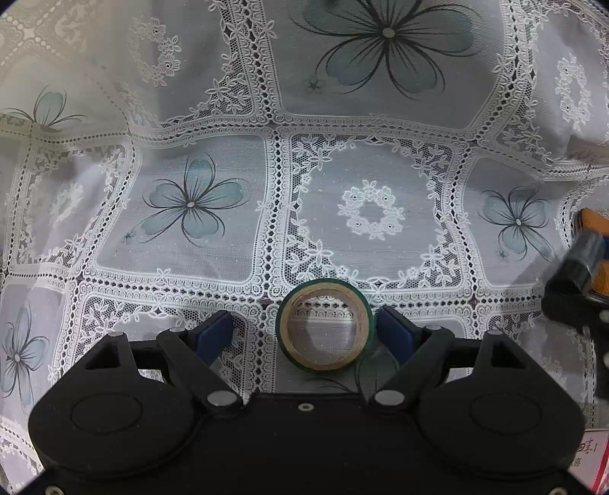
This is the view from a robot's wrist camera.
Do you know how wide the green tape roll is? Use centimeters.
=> 5.0 centimetres.
